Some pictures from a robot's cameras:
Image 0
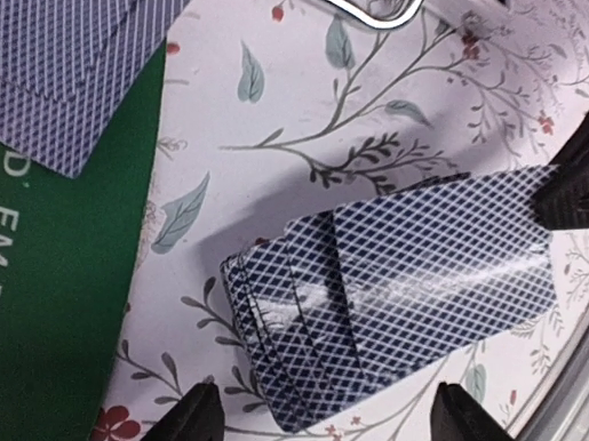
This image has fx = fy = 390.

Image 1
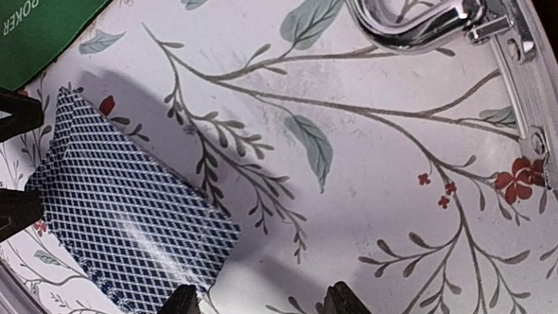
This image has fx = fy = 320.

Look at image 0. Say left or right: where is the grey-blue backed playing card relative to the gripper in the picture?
right
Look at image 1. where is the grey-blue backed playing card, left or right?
left
